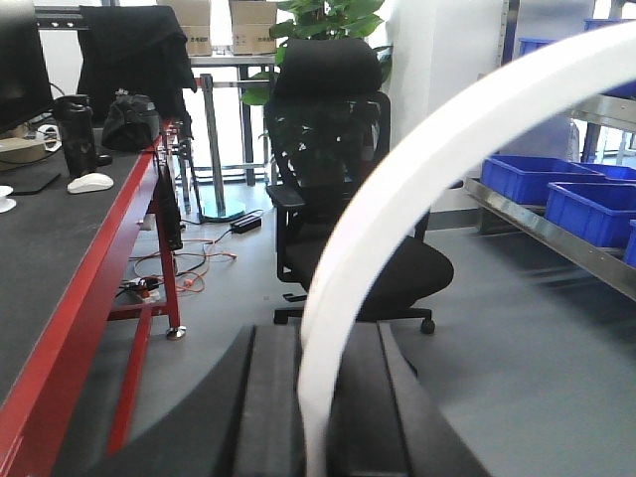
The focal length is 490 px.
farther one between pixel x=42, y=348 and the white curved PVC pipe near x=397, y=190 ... Pixel x=42, y=348.
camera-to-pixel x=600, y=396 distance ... 1.57 m.
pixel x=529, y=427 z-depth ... 1.46 m.
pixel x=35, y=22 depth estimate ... 1.33 m.
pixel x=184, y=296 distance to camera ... 2.14 m.
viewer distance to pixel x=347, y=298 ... 0.08 m.
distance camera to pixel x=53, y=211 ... 1.07 m.
